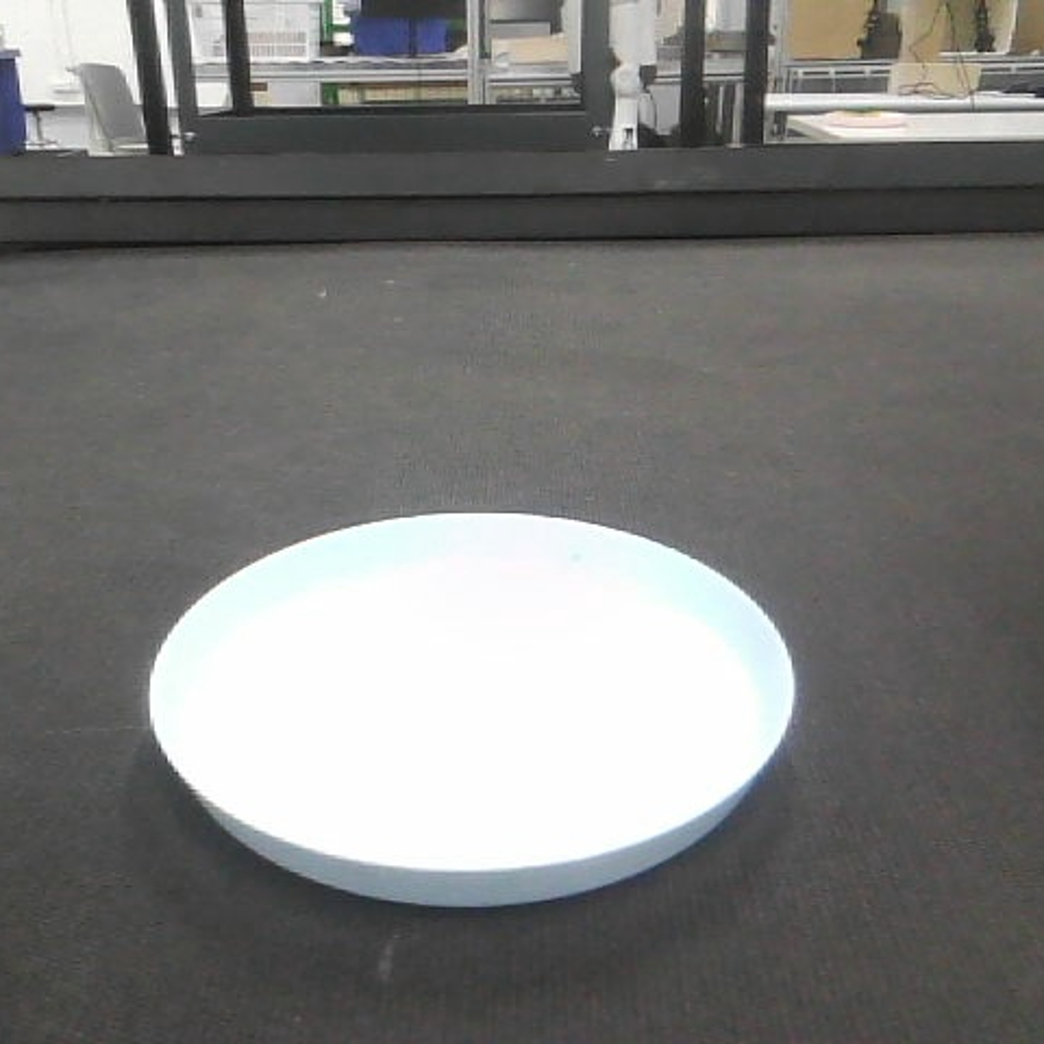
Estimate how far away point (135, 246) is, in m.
1.036
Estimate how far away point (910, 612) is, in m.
0.377
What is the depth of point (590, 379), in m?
0.629
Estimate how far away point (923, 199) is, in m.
0.977
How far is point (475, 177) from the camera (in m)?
0.990
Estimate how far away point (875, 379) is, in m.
0.615
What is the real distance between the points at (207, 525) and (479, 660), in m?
0.161
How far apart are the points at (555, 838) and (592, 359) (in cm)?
43.6
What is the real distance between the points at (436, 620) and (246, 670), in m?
0.066
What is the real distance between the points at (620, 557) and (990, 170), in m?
0.781
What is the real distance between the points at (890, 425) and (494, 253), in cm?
50.1
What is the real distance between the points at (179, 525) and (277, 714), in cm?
15.9
